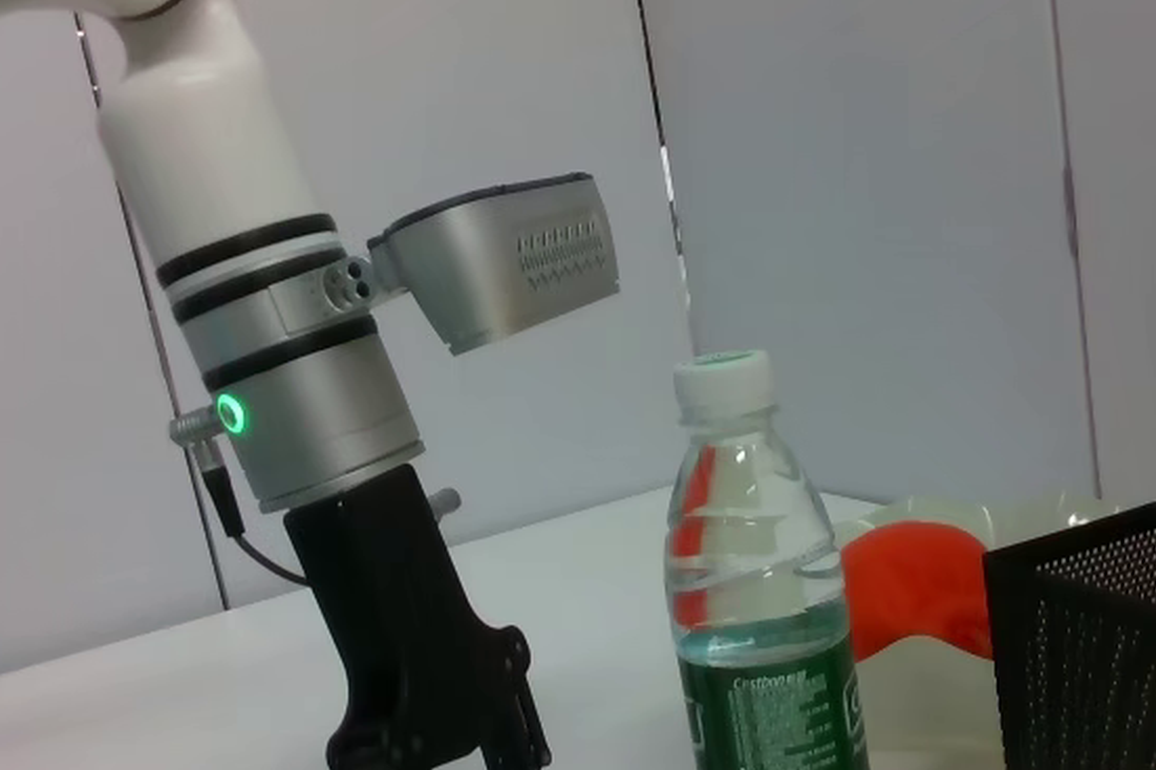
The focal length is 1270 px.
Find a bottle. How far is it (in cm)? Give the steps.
Position in the image: (758, 613)
Edge pixels: (675, 633), (847, 609)
Size in pixels = sqrt((847 - 675)^2 + (633 - 609)^2) = 174 px
Actual size ≈ 5.7 cm
Distance = focal length * actual size / size in pixels = 1270 * 5.7 / 174 = 41.6 cm
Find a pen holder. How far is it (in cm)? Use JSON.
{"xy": [1150, 628], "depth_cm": 33.3}
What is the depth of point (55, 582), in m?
0.870
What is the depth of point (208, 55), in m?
0.388
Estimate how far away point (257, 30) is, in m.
0.873
